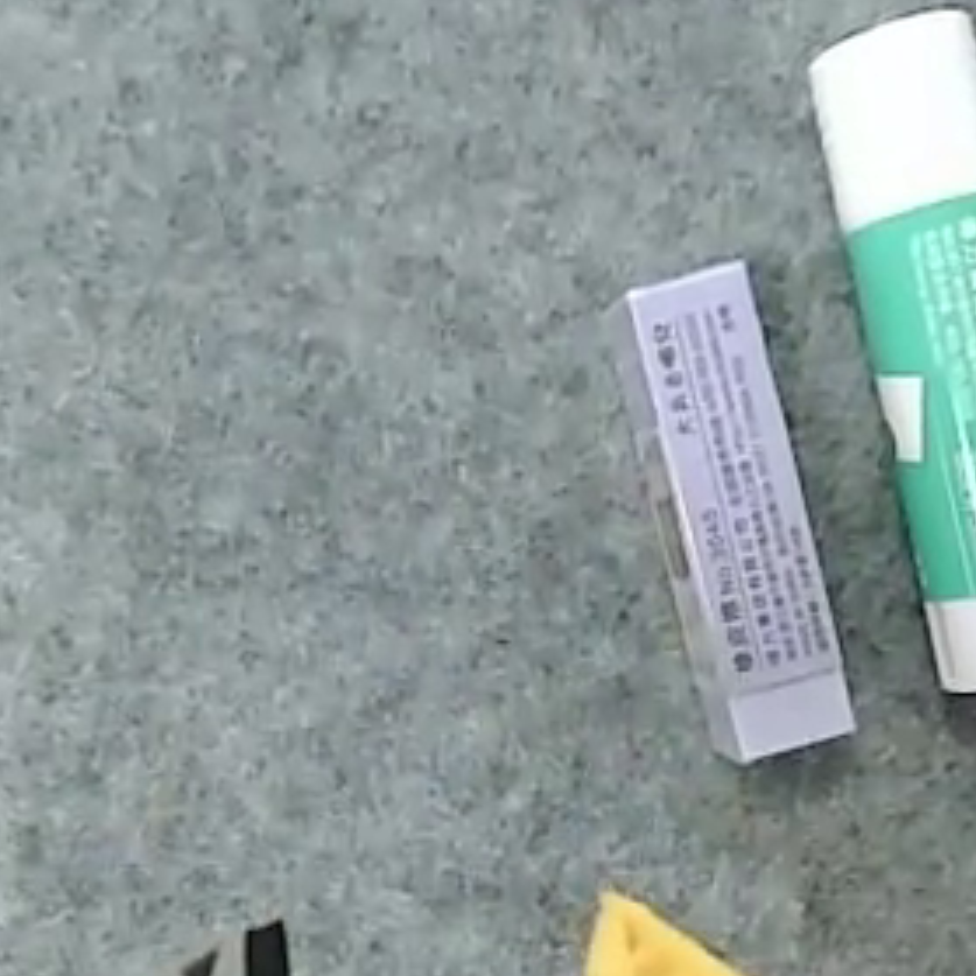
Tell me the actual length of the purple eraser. 5.8 centimetres, roughly.
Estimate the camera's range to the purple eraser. It's 19.1 centimetres away.
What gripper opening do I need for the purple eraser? It measures about 1.7 centimetres.
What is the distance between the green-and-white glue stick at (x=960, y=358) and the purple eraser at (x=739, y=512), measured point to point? Estimated: 3.1 centimetres.
